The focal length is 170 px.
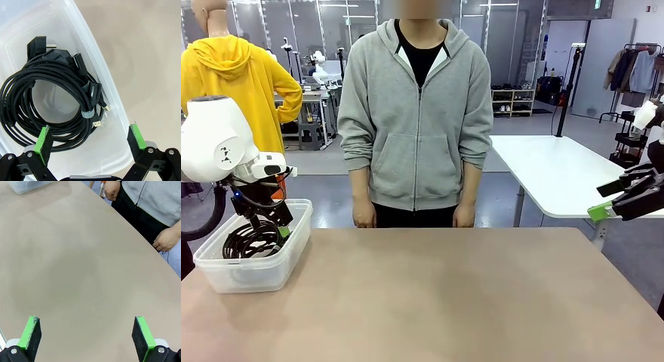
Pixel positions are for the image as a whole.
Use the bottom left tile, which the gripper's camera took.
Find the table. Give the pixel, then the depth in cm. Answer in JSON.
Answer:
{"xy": [71, 271], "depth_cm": 52.2}

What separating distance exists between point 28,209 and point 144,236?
56.2cm

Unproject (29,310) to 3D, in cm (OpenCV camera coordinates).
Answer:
(-17.5, 11.1, 44.9)

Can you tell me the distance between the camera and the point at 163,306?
1.649 ft

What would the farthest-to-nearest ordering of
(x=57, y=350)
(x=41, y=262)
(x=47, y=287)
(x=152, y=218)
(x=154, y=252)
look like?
1. (x=152, y=218)
2. (x=154, y=252)
3. (x=41, y=262)
4. (x=47, y=287)
5. (x=57, y=350)

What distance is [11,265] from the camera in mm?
507

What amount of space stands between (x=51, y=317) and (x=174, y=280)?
0.440 metres

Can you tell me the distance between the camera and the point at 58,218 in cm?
62.7

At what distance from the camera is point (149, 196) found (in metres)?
0.626

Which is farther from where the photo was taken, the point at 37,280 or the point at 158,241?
the point at 158,241

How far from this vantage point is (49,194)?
2.289ft

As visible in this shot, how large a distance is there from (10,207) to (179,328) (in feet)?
2.643

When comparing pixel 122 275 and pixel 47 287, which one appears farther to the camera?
pixel 122 275

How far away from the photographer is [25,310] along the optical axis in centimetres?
44.7

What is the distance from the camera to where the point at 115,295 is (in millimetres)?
500

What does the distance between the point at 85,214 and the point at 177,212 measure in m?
0.378

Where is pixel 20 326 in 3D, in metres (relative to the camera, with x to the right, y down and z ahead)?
(-0.197, 0.153, 0.423)

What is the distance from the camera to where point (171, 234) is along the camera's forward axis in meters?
0.592
